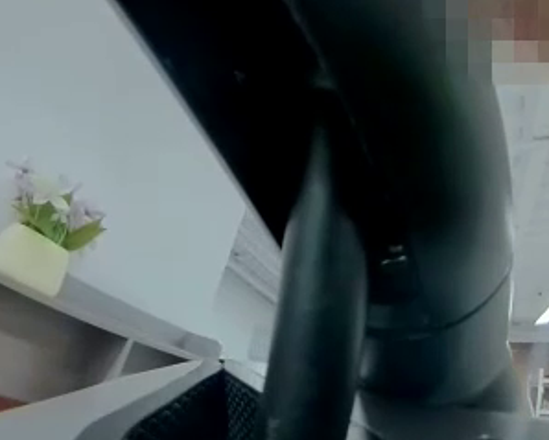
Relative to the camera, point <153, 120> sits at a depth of 674 millimeters.
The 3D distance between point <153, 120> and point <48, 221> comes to 439 millimeters.
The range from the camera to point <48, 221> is 332 millimeters.
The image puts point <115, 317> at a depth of 517 millimeters.
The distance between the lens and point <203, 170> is 818 millimeters.
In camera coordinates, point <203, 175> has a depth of 816 millimeters.
